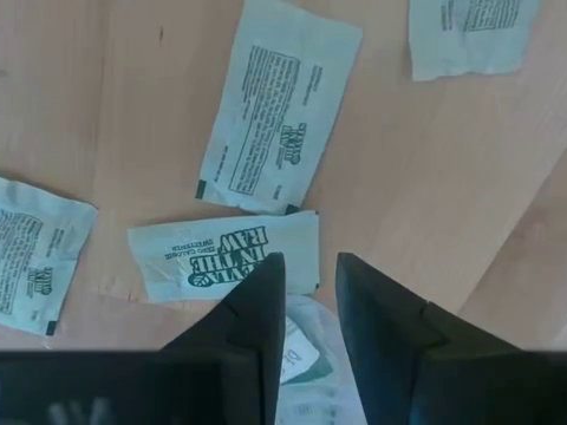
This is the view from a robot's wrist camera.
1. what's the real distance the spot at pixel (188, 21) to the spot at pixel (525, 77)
3.7 inches
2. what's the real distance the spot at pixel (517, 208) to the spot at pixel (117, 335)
5.8 inches
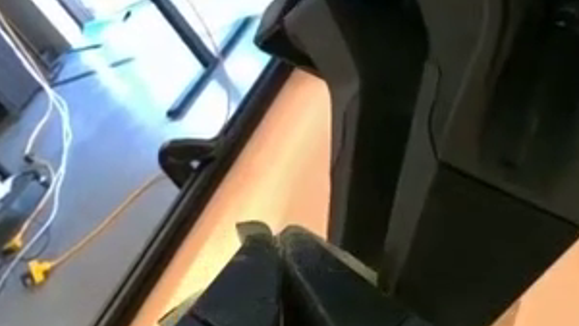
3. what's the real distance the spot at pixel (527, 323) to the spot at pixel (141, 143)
116.3 inches
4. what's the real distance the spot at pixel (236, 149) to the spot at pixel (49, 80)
179.8 inches
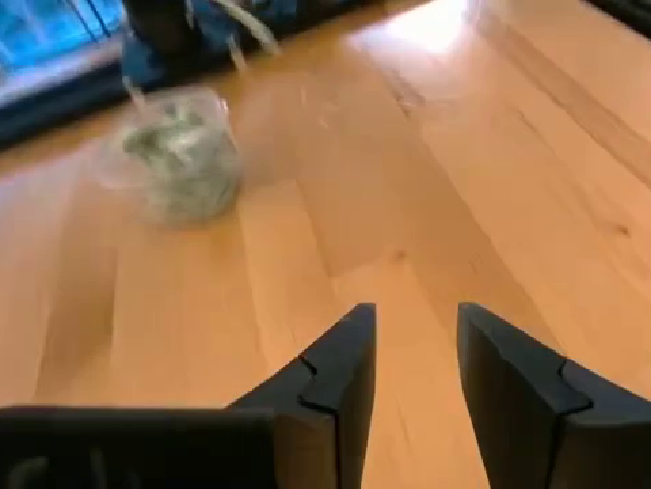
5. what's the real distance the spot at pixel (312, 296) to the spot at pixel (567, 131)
8.0 inches
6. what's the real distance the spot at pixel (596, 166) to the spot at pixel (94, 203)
15.2 inches
